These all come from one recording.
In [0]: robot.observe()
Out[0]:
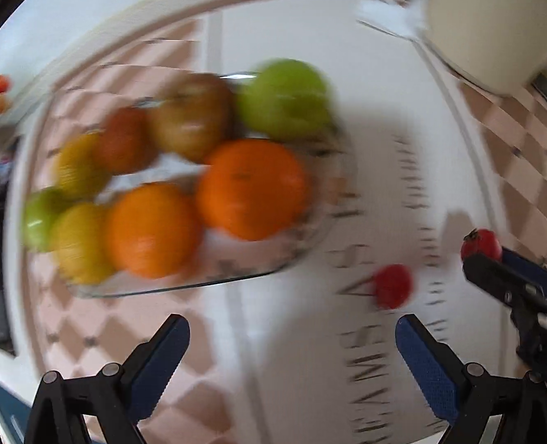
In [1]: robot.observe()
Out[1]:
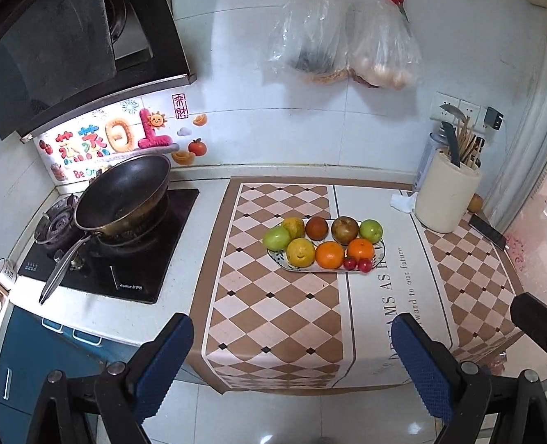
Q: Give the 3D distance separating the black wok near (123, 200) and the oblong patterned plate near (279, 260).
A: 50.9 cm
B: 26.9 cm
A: A: 50.9 cm
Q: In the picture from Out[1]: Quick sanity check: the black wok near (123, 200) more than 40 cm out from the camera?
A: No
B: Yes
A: B: Yes
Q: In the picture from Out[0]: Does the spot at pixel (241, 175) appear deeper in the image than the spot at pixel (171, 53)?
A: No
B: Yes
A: A: No
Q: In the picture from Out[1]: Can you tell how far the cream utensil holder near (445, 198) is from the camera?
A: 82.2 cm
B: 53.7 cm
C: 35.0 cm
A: B: 53.7 cm
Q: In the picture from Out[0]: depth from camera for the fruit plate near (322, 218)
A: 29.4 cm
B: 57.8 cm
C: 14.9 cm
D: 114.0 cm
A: C: 14.9 cm
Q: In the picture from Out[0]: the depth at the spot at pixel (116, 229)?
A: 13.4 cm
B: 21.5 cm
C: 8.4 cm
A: A: 13.4 cm
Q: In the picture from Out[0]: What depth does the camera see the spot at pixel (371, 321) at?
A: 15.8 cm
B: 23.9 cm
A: A: 15.8 cm
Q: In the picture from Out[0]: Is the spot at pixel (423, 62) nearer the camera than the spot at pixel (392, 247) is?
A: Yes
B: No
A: B: No
